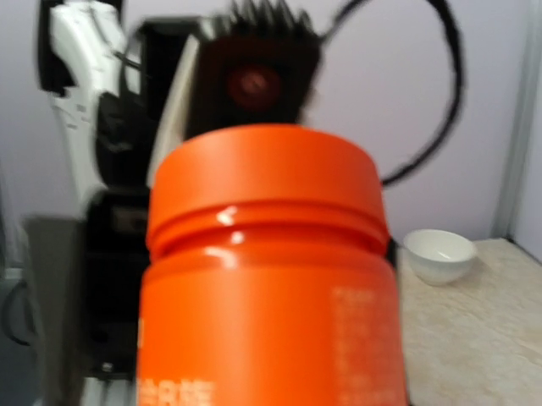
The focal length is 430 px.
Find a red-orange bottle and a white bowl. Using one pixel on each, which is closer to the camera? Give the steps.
Red-orange bottle: at (269, 298), depth ≈ 6.1 cm
White bowl: at (454, 253), depth ≈ 71.8 cm
Depths: 6.1 < 71.8
Answer: red-orange bottle
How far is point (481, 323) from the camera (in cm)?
59.6
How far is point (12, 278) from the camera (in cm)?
70.9
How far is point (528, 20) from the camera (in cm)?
74.1
